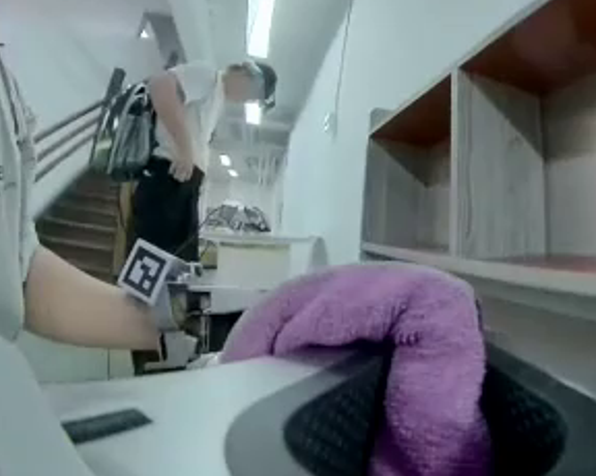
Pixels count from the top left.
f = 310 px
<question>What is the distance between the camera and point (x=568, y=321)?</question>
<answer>I'd say 10.2 inches.</answer>
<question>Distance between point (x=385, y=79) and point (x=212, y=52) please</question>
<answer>120.8 inches or so.</answer>
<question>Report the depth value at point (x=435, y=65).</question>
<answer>Looks like 22.2 inches.</answer>
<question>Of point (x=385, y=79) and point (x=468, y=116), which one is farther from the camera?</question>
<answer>My answer is point (x=385, y=79).</answer>
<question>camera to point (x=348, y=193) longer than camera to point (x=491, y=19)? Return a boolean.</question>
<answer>true</answer>
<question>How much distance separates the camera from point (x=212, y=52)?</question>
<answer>127.9 inches or so.</answer>
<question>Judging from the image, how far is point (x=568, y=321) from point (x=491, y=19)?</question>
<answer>19.4 inches</answer>
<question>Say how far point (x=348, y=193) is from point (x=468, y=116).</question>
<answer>That's roughly 36.6 inches.</answer>
